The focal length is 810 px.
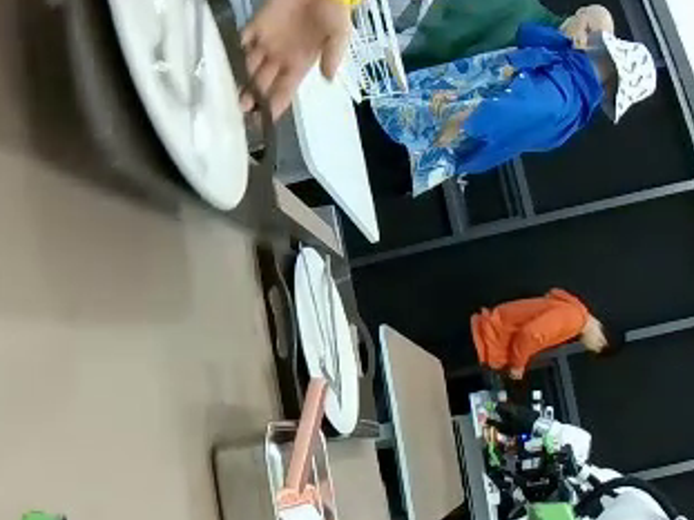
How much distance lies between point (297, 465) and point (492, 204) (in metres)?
3.398

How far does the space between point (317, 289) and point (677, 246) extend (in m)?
3.130

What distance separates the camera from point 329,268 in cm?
116.5

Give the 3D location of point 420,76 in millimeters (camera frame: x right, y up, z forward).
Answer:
(214, 525, 2286)

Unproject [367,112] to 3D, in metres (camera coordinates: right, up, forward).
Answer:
(0.062, 0.437, 2.385)

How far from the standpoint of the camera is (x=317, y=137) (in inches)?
60.59

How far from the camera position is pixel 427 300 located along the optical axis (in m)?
4.060

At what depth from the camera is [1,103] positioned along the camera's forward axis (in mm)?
486

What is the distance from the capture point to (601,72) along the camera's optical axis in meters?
2.186

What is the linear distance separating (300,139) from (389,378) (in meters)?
0.905

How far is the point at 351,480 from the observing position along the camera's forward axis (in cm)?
110.5

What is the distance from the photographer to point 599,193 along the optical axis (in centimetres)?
387.9

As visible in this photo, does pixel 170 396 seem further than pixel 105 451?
Yes

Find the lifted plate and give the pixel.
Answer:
[175,25]

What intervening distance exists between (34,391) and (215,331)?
12.07 inches

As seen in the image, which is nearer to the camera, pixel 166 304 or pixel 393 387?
pixel 166 304

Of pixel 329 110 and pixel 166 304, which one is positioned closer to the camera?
pixel 166 304

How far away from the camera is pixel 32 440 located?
43.9 cm
